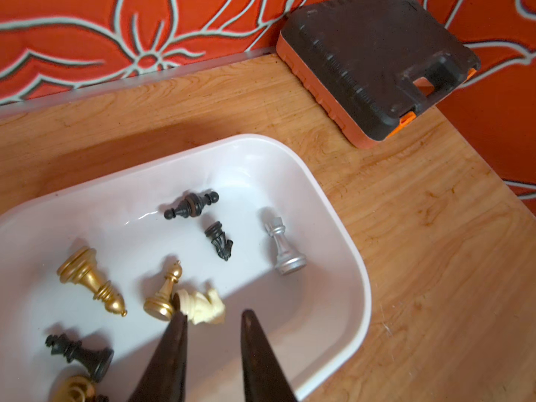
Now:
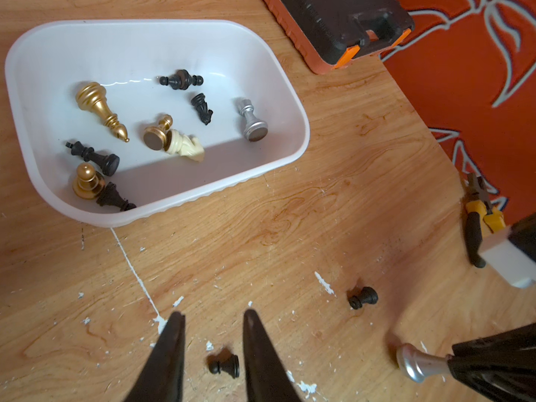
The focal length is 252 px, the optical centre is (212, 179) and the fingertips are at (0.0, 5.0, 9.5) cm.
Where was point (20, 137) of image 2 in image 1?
out of view
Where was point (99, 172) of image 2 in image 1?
[85, 380]
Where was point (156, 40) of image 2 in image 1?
[155, 178]
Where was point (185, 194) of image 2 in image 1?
out of view
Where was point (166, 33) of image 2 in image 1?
[167, 169]
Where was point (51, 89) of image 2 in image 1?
[29, 268]
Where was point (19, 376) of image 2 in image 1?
out of view
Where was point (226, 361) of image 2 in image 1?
out of view
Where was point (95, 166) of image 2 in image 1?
[81, 373]
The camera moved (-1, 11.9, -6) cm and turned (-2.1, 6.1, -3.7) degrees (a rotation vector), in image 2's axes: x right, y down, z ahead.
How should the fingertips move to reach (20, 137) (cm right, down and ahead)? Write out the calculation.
Match in image 1: out of view, so can't triangulate
Depth by eye ≈ 16.0 cm
Right of the camera ≈ -12.3 cm
Down from the camera ≈ -2.5 cm
Offset = (right, down, depth) − fingertips = (-12.3, -2.5, 16.0) − (0.0, 5.0, 9.5) = (-12.3, -7.5, 6.5) cm
Between the fingers? no
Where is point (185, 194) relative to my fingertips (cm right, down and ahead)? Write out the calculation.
Match in image 1: out of view, so can't triangulate
Depth by eye ≈ 18.3 cm
Right of the camera = (x − centre x) × depth / focal length = (185 − 212) × 18.3 / 252 = -2.0 cm
Down from the camera = (y − centre y) × depth / focal length = (194 − 179) × 18.3 / 252 = 1.1 cm
Offset = (right, down, depth) − fingertips = (-2.0, 1.1, 18.3) − (0.0, 5.0, 9.5) = (-2.0, -3.9, 8.8) cm
Between the fingers? no
